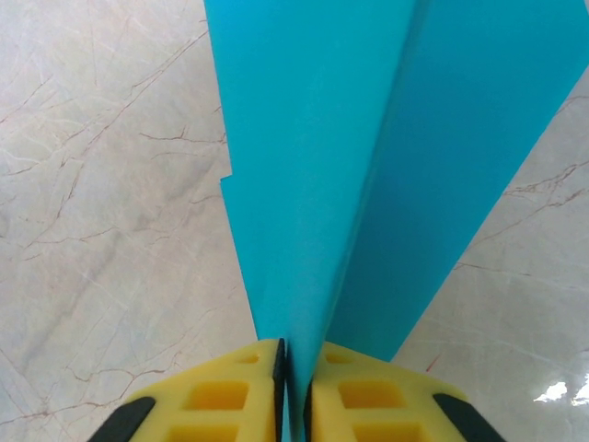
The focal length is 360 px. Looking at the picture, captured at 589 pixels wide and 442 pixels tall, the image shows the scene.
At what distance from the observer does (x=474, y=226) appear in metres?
0.09

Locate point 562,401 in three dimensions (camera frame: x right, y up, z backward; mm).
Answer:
(66, -43, -86)

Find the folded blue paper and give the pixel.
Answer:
[368,138]

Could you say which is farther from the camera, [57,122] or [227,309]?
[57,122]

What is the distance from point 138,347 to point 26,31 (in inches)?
5.05

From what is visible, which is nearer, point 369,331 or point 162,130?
point 369,331

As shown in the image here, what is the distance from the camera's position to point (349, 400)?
6.3 centimetres

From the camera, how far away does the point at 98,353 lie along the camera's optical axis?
0.12m

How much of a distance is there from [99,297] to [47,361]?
33mm

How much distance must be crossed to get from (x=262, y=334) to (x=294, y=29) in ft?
0.30

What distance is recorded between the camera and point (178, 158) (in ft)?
0.39

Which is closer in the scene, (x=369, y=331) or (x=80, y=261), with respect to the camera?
(x=369, y=331)

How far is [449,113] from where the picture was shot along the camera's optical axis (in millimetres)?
92

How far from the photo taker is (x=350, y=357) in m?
0.08

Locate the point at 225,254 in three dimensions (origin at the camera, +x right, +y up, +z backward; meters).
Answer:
(-0.020, -0.010, -0.112)

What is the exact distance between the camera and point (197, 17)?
0.388 feet

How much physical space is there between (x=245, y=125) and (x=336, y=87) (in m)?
0.03

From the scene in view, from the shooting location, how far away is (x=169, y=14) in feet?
0.40
